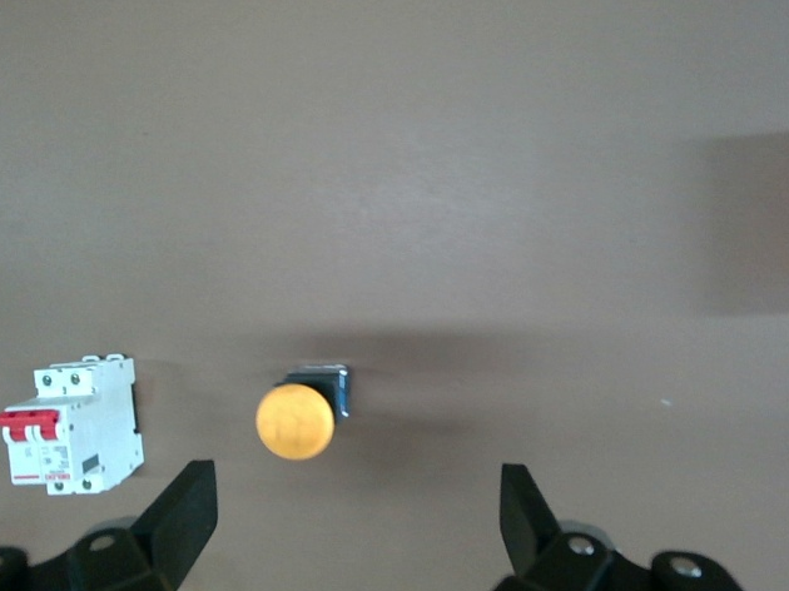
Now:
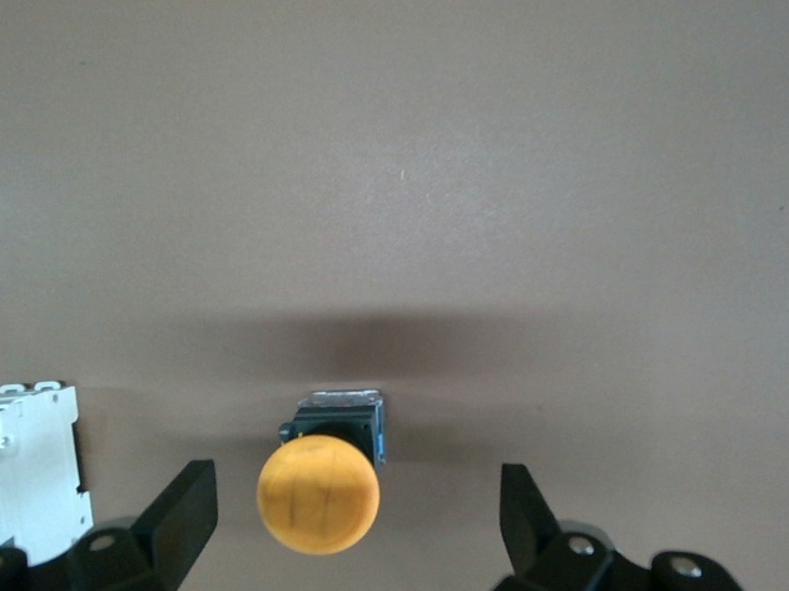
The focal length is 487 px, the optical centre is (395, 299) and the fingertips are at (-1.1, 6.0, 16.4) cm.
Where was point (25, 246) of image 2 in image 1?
[101, 258]
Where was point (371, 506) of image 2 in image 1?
[326, 428]
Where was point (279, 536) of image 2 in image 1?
[270, 446]
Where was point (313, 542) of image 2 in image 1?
[291, 451]
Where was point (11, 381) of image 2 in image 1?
[90, 353]
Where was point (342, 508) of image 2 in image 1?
[308, 429]
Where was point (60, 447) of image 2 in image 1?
[124, 400]
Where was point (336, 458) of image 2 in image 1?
[305, 397]
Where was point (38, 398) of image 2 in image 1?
[111, 364]
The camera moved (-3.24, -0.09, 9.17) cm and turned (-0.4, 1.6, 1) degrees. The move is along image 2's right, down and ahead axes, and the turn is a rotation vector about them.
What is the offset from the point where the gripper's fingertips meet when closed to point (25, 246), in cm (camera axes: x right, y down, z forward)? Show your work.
In image 1: (101, 258)
Lens distortion: small
Without the rotation = (101, 258) rotated by (0.4, -1.6, -1) degrees = (81, 259)
Parallax in x = 81 - 25 = 56 px
Pixels from centre = 81 - 395 = -314 px
Depth = (focal length · move right - pixels from centre · move ahead) / parallax = (487 · (-3.24) - (-314) · 9.17) / 56 = (-1577.88 - (-2879.38)) / 56 = 1301.5 / 56 = 23.2 cm
Right of the camera ≈ -17.9 cm
Down from the camera ≈ -2.6 cm
Offset = (right, down, depth) - fingertips = (-17.9, -2.6, 23.2) - (-1.1, 6.0, 16.4) = (-16.8, -8.6, 6.8) cm
Between the fingers? no
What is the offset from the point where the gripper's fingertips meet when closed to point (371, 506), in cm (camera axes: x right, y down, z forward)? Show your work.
In image 1: (326, 428)
Lens distortion: small
Without the rotation = (326, 428) rotated by (0.4, -1.6, -1) degrees = (314, 426)
Parallax in y = 426 - 506 = -80 px
Pixels from centre = 426 - 299 = 127 px
Depth = (focal length · move down - pixels from centre · move ahead) / parallax = (487 · (-0.09) - 127 · 9.17) / (-80) = (-43.83 - 1164.59) / (-80) = -1208.42 / (-80) = 15.1 cm
Right of the camera = (x - centre x) · depth / focal length = (371 - 395) · 15.1 / 487 = -0.7 cm
Down from the camera = (y - centre y) · depth / focal length = (506 - 299) · 15.1 / 487 = 6.4 cm
Offset = (right, down, depth) - fingertips = (-0.7, 6.4, 15.1) - (-1.1, 6.0, 16.4) = (0.4, 0.4, -1.3) cm
Between the fingers? yes
